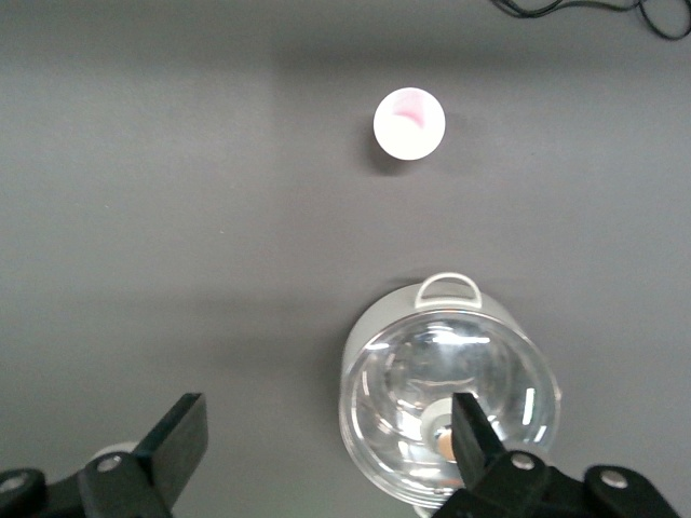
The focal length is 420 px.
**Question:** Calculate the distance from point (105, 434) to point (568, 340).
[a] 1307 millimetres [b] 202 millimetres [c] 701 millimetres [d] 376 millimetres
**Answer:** c

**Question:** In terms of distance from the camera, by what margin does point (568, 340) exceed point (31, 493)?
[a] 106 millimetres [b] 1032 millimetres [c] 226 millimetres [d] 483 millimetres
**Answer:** d

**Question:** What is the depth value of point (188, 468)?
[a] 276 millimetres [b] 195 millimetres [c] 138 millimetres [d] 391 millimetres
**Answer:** c

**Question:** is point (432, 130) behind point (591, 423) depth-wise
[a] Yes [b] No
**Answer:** b

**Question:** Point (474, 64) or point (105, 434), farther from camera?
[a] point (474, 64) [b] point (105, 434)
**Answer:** b

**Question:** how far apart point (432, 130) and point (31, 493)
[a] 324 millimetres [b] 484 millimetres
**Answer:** b

